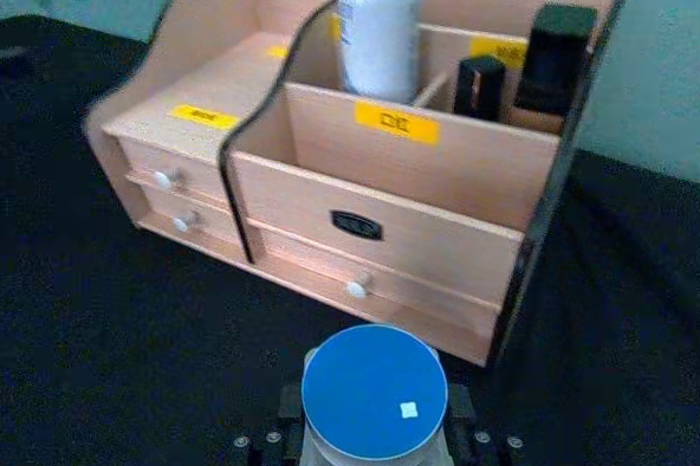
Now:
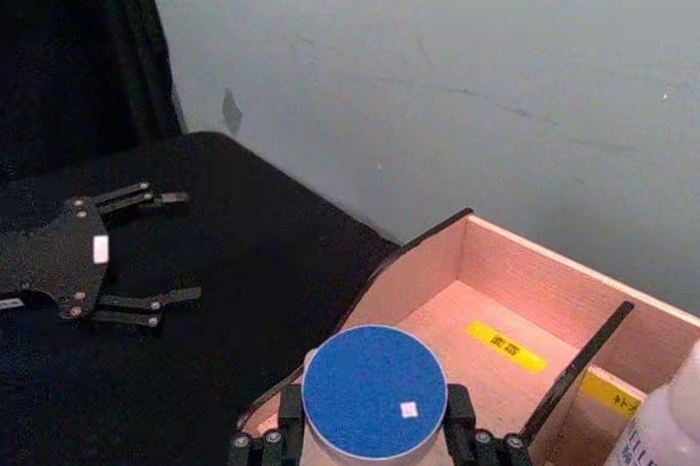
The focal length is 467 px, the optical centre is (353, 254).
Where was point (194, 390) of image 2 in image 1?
[60, 182]
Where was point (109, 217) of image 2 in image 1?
out of view
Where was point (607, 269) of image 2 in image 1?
hidden
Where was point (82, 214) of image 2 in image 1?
out of view
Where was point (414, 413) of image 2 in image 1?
moved
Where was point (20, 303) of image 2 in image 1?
out of view
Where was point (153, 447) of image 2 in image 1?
[31, 221]
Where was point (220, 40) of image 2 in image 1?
out of view
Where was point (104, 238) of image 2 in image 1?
out of view
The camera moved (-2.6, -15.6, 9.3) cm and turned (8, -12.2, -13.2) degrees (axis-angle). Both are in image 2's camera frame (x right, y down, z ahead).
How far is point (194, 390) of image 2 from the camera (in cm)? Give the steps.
Match in image 1: (60, 182)
Lens distortion: small
With the camera's turn undone = (60, 182) rotated by (-8, 12.2, 13.2) degrees = (201, 204)
Shift in y = 204 − 390 = -186 px
Pixels from centre = 204 − 254 = -50 px
Depth = (focal length × move down − pixels from centre × move ahead) ÷ shift = (467 × (-15.6) − (-50) × 9.3) ÷ (-186) = (-7285.2 − (-465)) ÷ (-186) = -6820.2 ÷ (-186) = 36.7 cm
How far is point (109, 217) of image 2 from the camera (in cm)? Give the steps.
Match in image 1: out of view, so can't triangulate
Depth by eye ≈ 30.5 cm
